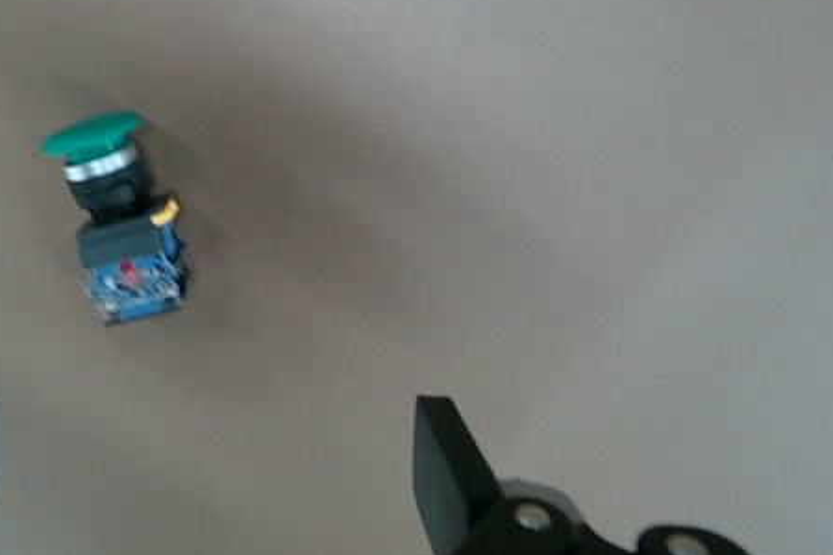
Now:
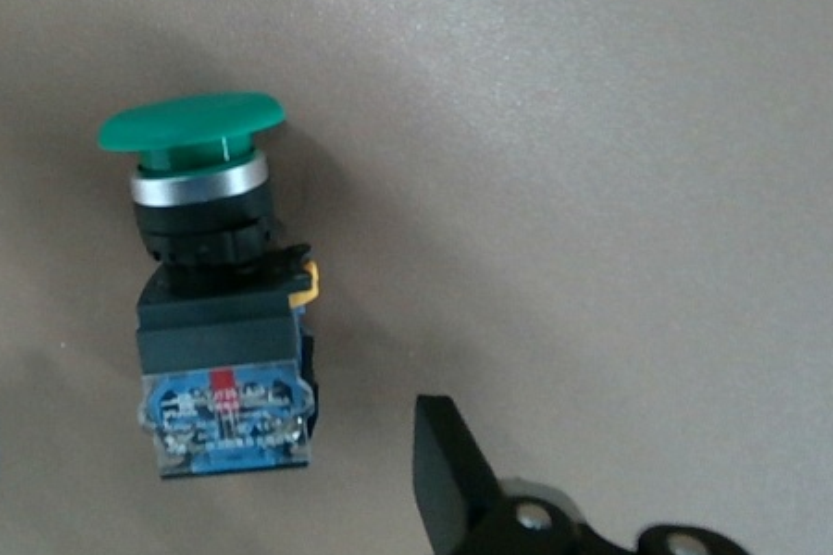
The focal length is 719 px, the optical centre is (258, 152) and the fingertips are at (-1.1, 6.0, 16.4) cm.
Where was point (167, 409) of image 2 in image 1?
[100, 287]
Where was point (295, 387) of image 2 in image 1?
[164, 266]
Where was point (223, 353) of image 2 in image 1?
[125, 253]
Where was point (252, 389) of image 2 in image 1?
[143, 270]
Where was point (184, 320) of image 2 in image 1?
[102, 238]
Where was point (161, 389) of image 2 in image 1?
[95, 276]
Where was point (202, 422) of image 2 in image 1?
[120, 292]
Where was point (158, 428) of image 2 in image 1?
[97, 298]
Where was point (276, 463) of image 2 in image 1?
[163, 310]
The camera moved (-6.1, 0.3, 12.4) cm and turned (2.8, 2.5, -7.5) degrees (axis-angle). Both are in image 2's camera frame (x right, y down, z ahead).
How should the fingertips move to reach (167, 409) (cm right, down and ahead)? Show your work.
In image 1: (100, 287)
Lens distortion: small
With the camera's turn undone = (100, 287) rotated by (-2.8, -2.5, 7.5) degrees = (46, 301)
Disparity in x = 46 − 167 = -121 px
Pixels from centre = 46 − 258 = -212 px
Depth = (focal length × move right − pixels from centre × move ahead) ÷ disparity = (719 × (-6.1) − (-212) × 12.4) ÷ (-121) = (-4385.9 − (-2628.8)) ÷ (-121) = -1757.1 ÷ (-121) = 14.5 cm
Right of the camera = (x − centre x) × depth ÷ focal length = (167 − 258) × 14.5 ÷ 719 = -1.8 cm
Down from the camera = (y − centre y) × depth ÷ focal length = (409 − 152) × 14.5 ÷ 719 = 5.2 cm
From the fingertips = (right, down, depth) − fingertips = (-1.8, 5.2, 14.5) − (-1.1, 6.0, 16.4) = (-0.7, -0.8, -1.9) cm
If I closed now, would that point be between the fingertips? yes
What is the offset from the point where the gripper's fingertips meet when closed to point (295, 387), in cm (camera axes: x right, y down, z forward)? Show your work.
In image 1: (164, 266)
Lens distortion: small
With the camera's turn undone = (164, 266) rotated by (-2.8, -2.5, 7.5) degrees = (114, 288)
Disparity in x = 114 − 295 = -181 px
Pixels from centre = 114 − 258 = -144 px
Depth = (focal length × move right − pixels from centre × move ahead) ÷ disparity = (719 × (-6.1) − (-144) × 12.4) ÷ (-181) = (-4385.9 − (-1785.6)) ÷ (-181) = -2600.3 ÷ (-181) = 14.4 cm
Right of the camera = (x − centre x) × depth ÷ focal length = (295 − 258) × 14.4 ÷ 719 = 0.7 cm
Down from the camera = (y − centre y) × depth ÷ focal length = (387 − 152) × 14.4 ÷ 719 = 4.7 cm
From the fingertips = (right, down, depth) − fingertips = (0.7, 4.7, 14.4) − (-1.1, 6.0, 16.4) = (1.8, -1.3, -2.0) cm
If I closed now, would that point be between the fingertips? maybe
